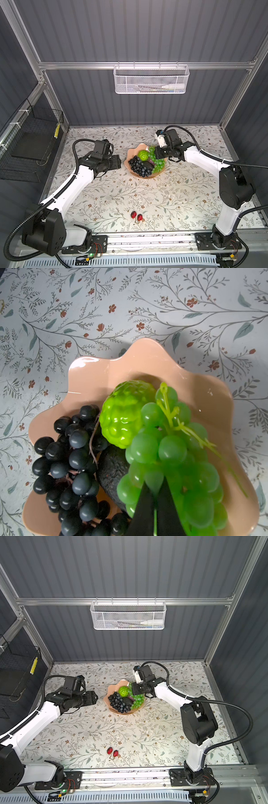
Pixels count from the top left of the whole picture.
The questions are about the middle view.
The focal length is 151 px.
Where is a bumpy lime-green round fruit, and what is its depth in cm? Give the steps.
Position in the image: (123, 416)
Opposite edges: (109, 441), (140, 380)
Apparent size = sqrt((140 - 109)^2 + (441 - 380)^2) = 68 px
Real size: about 7.1 cm
Distance = focal length * real size / apparent size = 151 * 7.1 / 68 = 15.8 cm
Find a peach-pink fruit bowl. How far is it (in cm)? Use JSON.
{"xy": [94, 372], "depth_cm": 20.0}
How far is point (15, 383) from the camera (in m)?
0.314
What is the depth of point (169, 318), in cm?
24.6
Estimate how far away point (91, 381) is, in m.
0.205
